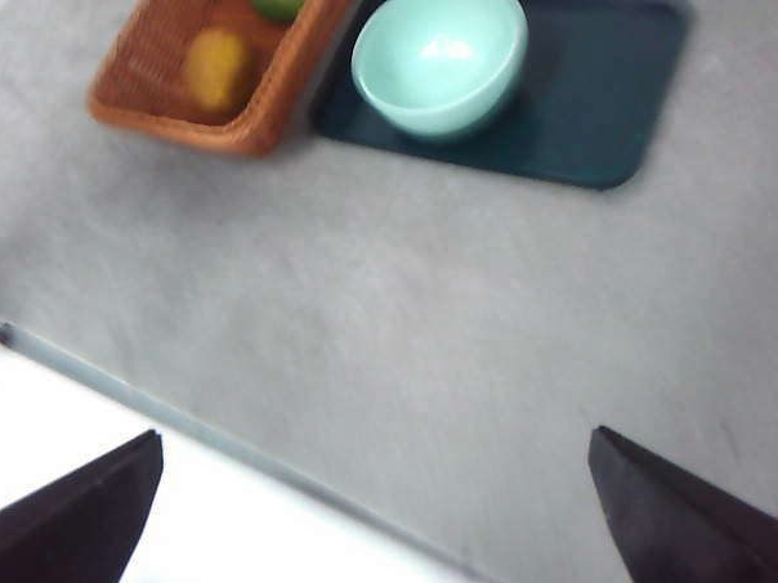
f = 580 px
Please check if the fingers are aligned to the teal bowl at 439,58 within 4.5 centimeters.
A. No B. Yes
A
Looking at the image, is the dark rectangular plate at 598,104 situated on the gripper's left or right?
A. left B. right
B
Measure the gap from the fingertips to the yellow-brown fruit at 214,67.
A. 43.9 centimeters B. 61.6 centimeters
A
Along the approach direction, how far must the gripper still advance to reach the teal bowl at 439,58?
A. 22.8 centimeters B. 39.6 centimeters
B
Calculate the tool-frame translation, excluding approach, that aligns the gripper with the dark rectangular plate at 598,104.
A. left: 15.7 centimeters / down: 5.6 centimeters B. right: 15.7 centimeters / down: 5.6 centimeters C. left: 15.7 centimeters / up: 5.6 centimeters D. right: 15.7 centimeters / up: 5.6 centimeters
D
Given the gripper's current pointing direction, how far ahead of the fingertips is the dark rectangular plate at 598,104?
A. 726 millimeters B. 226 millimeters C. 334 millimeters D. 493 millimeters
C
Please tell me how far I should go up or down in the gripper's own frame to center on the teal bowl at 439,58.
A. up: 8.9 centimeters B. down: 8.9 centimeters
A
